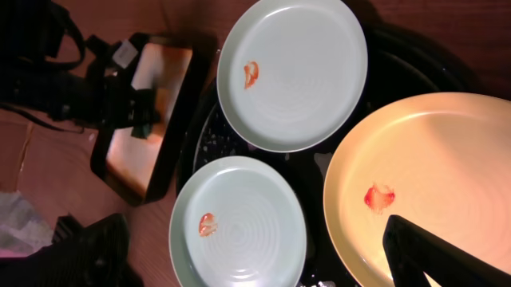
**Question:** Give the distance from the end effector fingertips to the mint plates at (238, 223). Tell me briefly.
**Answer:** 24.0cm in a straight line.

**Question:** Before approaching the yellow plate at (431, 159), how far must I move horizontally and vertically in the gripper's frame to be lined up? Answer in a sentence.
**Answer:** Move the gripper 15.4cm right and 3.5cm down.

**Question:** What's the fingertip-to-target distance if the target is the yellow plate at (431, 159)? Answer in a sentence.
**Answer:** I'd put it at 20.2cm.

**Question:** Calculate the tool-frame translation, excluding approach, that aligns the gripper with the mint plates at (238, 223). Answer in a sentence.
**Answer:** You'd move 2.0cm left and 15.6cm down.

